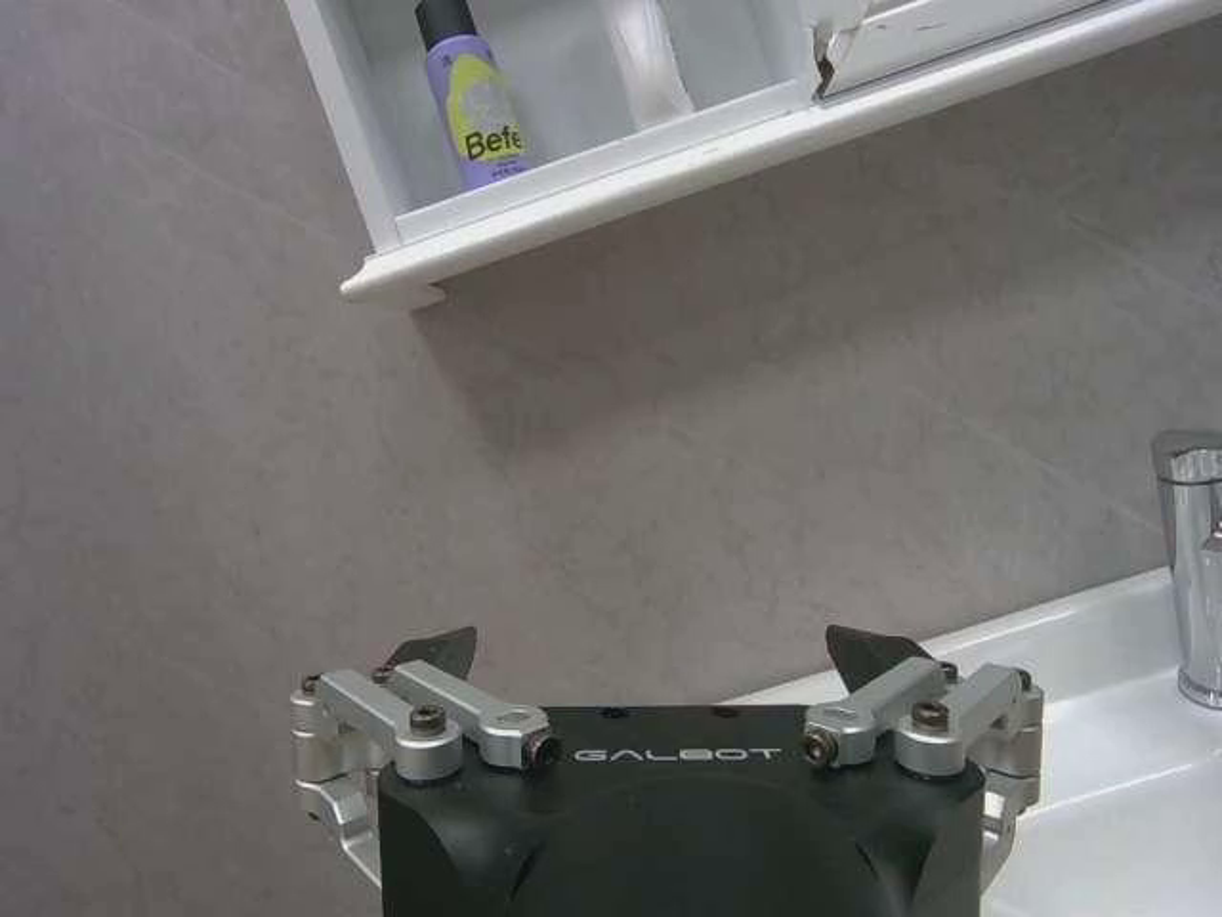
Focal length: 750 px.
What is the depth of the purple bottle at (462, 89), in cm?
34.8
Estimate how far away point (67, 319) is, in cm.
40.2
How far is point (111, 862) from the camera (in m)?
0.453
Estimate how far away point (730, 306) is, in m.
0.405
